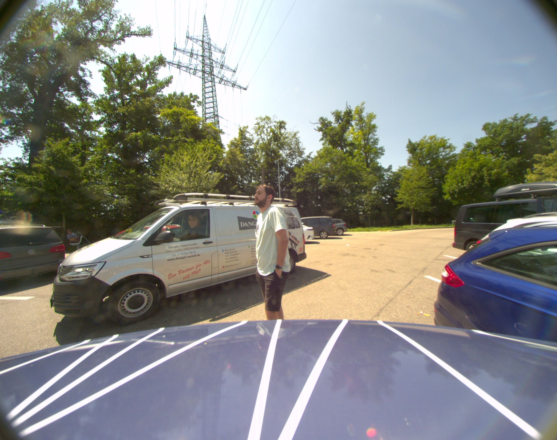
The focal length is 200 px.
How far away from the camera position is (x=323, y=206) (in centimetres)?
2846

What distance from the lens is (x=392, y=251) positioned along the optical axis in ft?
30.4

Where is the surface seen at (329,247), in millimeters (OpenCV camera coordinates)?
(2774, 1439, 10976)

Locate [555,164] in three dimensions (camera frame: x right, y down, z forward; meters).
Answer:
(19.47, -4.05, 13.81)

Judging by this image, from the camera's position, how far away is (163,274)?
3162mm

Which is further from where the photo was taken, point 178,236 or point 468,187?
point 468,187

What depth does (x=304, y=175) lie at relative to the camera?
2684 centimetres

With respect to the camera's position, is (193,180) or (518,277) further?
(193,180)

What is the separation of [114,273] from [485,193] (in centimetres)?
3387

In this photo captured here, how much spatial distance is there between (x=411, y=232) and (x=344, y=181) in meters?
11.0

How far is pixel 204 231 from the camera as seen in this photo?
373 cm

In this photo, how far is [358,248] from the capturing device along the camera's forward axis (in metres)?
10.6

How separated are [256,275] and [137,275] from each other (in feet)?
7.17

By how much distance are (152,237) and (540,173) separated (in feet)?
79.9

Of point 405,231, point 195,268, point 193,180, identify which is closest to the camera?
point 195,268

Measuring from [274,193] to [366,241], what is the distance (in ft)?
59.9

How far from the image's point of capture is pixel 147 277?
3.04 meters

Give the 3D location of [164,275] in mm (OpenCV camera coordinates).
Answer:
(-1891, 867, 3207)

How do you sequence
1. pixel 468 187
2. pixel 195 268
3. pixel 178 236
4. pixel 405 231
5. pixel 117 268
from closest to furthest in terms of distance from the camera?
pixel 117 268, pixel 195 268, pixel 178 236, pixel 405 231, pixel 468 187

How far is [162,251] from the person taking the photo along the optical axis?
9.90 feet

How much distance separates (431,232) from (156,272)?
23020 mm

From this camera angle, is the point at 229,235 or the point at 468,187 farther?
the point at 468,187

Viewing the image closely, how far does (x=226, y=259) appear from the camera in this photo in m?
3.99
